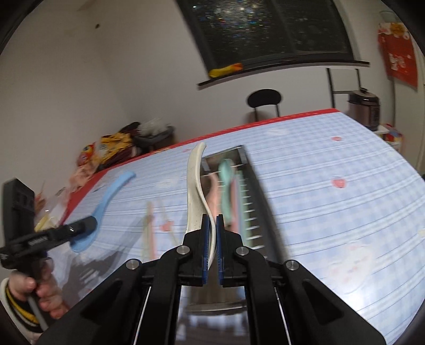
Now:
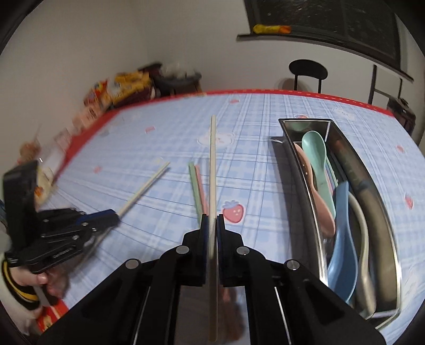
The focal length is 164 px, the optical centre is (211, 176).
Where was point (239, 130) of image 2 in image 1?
[182, 173]
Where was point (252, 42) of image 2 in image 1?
[211, 87]
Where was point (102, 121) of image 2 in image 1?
[94, 179]
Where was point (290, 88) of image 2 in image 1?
[255, 121]
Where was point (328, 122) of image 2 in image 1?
[238, 148]
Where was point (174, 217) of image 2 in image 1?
[135, 234]
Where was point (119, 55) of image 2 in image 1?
[101, 118]
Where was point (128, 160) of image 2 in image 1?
[112, 206]
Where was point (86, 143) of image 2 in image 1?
[83, 198]
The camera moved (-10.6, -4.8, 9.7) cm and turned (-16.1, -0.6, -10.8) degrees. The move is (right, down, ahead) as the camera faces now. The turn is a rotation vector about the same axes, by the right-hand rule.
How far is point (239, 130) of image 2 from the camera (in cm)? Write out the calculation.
Same point in image 1: (182, 173)
Lens distortion: small
Without the rotation = (182, 173) rotated by (16.1, 0.6, 10.8) degrees = (188, 120)
Parallax in x = 188 - 239 = -51 px
Pixels from centre = 188 - 211 = -23 px
Depth = (focal length * move right - pixels from centre * move ahead) / parallax = (164 * (-10.6) - (-23) * 9.7) / (-51) = (-1738.4 - (-223.1)) / (-51) = -1515.3 / (-51) = 29.7 cm
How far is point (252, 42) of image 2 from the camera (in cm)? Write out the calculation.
Same point in image 1: (211, 87)
Lens distortion: too large to triangulate
Depth ≈ 78.9 cm
